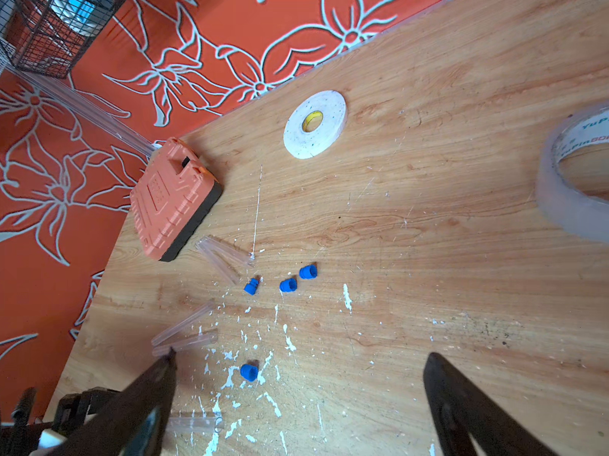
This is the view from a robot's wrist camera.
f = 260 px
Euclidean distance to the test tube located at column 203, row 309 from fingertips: 14.7 in.
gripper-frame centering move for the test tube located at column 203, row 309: Left 6.4 in, down 8.6 in.
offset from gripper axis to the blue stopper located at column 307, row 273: Right 0.2 in, down 4.3 in.
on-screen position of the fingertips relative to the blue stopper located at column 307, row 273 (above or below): Below.
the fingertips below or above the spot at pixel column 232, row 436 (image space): Above.
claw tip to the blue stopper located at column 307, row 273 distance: 9.0 in.
